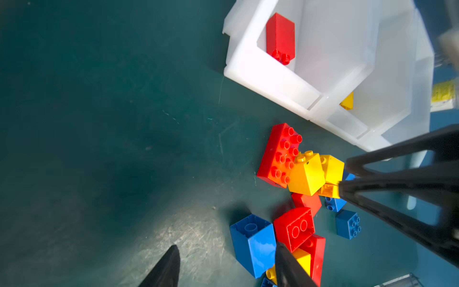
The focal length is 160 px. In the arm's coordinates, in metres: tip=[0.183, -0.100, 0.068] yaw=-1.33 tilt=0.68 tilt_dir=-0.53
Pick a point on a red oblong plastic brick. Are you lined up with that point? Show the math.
Red oblong plastic brick: pixel (294, 226)
Going straight down, the gripper lands at: (192, 213)
Offset right in the image ≈ 0.115 m
Offset up in the image ≈ -0.028 m
Image right, in the arm's axes = (cos(yaw), sin(yaw)) = (cos(-1.33), sin(-1.33)) = (0.238, -0.971)
Image up, in the arm's axes = (-sin(yaw), cos(yaw)) = (0.971, 0.238)
Move = offset right × image right + offset up × image up = 0.115 × (0.238, -0.971) + (-0.028) × (0.971, 0.238) = (0.000, -0.118) m
Goal = tip + move = (0.183, -0.100) + (0.000, -0.118) = (0.183, -0.218) m
Length of the move = √(0.000² + (-0.118)²) = 0.118 m
Lined up (within 0.02 m)? 0.118 ≥ 0.02, so no
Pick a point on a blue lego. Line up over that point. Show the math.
Blue lego: pixel (252, 231)
Going straight down, the gripper lands at: (192, 213)
Offset right in the image ≈ 0.052 m
Offset up in the image ≈ -0.019 m
Image right, in the arm's axes = (cos(yaw), sin(yaw)) = (cos(-1.33), sin(-1.33)) = (0.238, -0.971)
Image up, in the arm's axes = (-sin(yaw), cos(yaw)) = (0.971, 0.238)
Move = offset right × image right + offset up × image up = 0.052 × (0.238, -0.971) + (-0.019) × (0.971, 0.238) = (-0.006, -0.055) m
Goal = tip + move = (0.183, -0.100) + (-0.006, -0.055) = (0.177, -0.155) m
Length of the move = √((-0.006)² + (-0.055)²) = 0.055 m
Lined up before the move (within 0.02 m)? 0.055 ≥ 0.02, so no
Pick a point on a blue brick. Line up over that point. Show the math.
Blue brick: pixel (333, 203)
Going straight down, the gripper lands at: (192, 213)
Offset right in the image ≈ 0.219 m
Offset up in the image ≈ -0.022 m (measured in the arm's xy plane; from this camera angle, the point appears above the landing spot)
Image right, in the arm's axes = (cos(yaw), sin(yaw)) = (cos(-1.33), sin(-1.33)) = (0.238, -0.971)
Image up, in the arm's axes = (-sin(yaw), cos(yaw)) = (0.971, 0.238)
Move = offset right × image right + offset up × image up = 0.219 × (0.238, -0.971) + (-0.022) × (0.971, 0.238) = (0.031, -0.218) m
Goal = tip + move = (0.183, -0.100) + (0.031, -0.218) = (0.214, -0.318) m
Length of the move = √(0.031² + (-0.218)²) = 0.220 m
Lined up before the move (within 0.02 m)? 0.220 ≥ 0.02, so no
